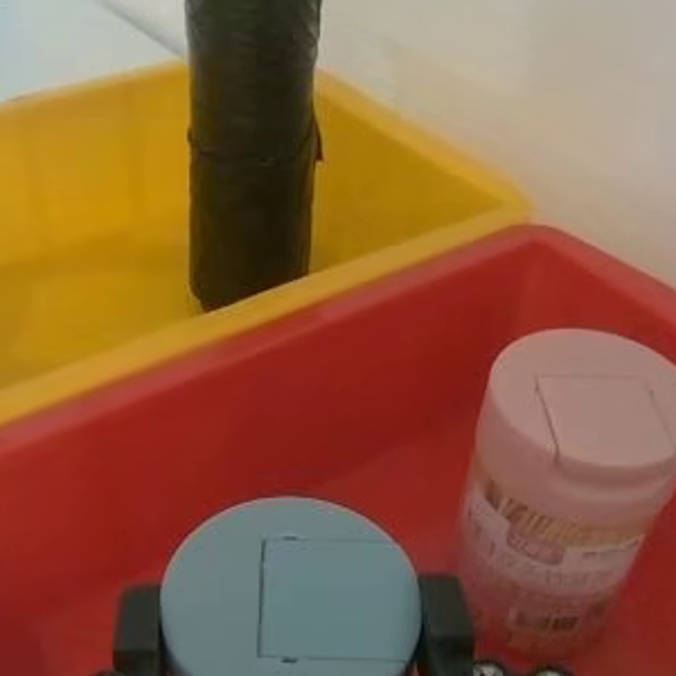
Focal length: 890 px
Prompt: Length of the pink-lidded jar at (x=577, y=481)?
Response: That's around 82 mm.

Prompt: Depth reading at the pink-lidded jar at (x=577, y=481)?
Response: Roughly 196 mm.

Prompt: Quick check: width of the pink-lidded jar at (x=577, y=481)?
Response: 45 mm

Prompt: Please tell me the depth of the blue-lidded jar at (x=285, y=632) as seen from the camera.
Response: It's roughly 163 mm from the lens.

